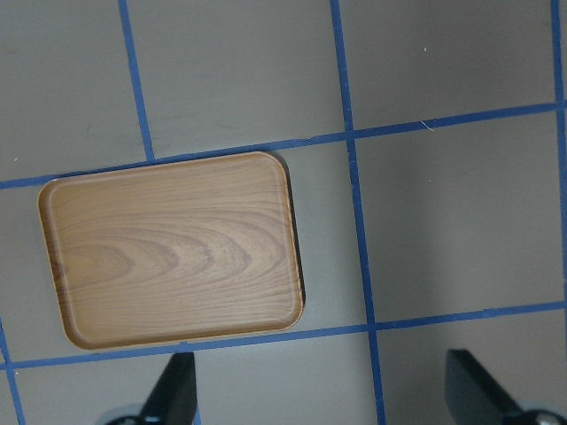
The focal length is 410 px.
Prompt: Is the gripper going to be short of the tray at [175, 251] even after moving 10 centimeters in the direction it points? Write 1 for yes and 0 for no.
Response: 1

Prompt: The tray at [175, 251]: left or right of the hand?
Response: left

